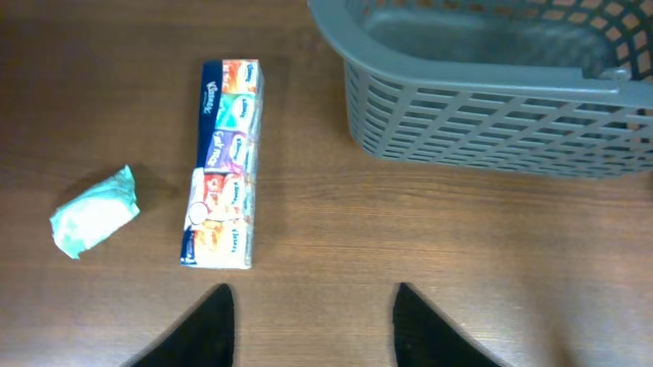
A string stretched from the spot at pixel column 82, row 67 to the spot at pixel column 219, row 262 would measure 382mm.
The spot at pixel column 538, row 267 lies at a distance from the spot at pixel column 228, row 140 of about 426mm.
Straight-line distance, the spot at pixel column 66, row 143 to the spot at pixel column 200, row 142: 220mm.
